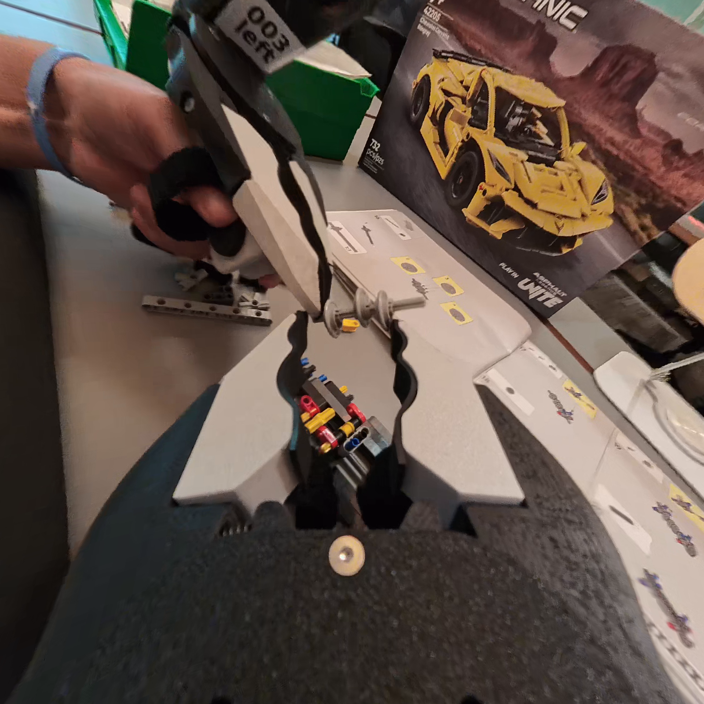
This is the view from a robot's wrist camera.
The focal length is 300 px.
The range from the camera to the spot at <226, 575> is 47mm.
Along the camera's viewing axis, the spot at <213, 377> is 195mm out.
The depth of the spot at <539, 473> is 67mm.
Of the spot at <638, 150> and the spot at <106, 159>, the shallower in depth is the spot at <106, 159>.
As the crow flies, the spot at <226, 575> to the spot at <539, 473> is 66mm.
